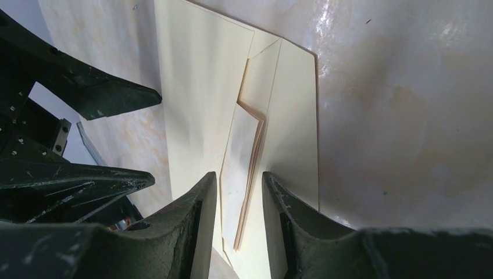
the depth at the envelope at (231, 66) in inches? 5.4 inches from the camera.
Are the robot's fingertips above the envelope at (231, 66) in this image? No.
